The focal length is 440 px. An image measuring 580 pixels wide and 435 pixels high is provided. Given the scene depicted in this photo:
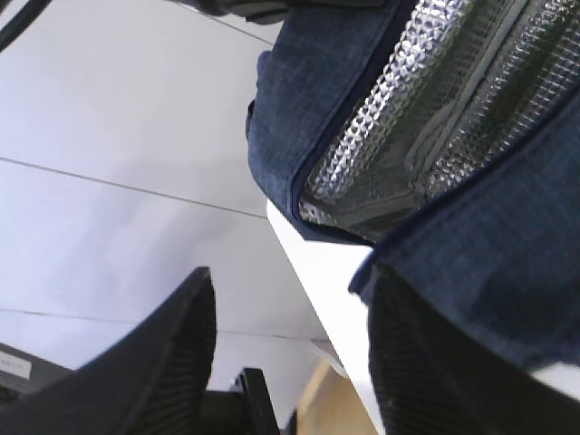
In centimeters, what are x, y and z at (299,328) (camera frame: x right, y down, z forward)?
(1.9, 31.8, 111.1)

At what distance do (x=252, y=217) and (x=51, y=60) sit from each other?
0.45m

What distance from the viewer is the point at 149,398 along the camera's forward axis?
66 mm

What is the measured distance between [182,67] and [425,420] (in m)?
0.77

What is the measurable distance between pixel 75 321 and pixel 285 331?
476mm

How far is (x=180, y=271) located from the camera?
37.97 inches

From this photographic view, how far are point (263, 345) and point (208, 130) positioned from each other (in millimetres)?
572

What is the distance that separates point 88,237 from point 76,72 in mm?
322

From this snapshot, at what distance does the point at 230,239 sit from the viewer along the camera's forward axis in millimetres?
951

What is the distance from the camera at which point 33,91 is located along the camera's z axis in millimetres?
730

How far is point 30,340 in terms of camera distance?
0.97 meters

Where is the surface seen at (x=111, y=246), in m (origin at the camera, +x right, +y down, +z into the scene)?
(-0.364, 0.093, 0.901)

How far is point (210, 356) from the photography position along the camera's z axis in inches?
4.43

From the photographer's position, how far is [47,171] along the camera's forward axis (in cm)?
80.4

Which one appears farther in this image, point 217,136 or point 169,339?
point 217,136

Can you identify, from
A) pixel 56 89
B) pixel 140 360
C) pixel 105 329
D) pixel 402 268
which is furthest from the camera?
pixel 105 329

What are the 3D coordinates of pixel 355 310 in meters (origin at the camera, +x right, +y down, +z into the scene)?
(0.065, 0.111, 0.453)

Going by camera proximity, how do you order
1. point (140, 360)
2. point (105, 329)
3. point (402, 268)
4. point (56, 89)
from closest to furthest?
point (140, 360) → point (402, 268) → point (56, 89) → point (105, 329)

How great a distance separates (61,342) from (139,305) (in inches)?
7.43

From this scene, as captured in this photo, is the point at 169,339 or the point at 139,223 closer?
the point at 169,339

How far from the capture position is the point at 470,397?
0.06 m

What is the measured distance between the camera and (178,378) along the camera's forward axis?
0.08 metres

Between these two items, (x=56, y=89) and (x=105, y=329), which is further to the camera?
(x=105, y=329)
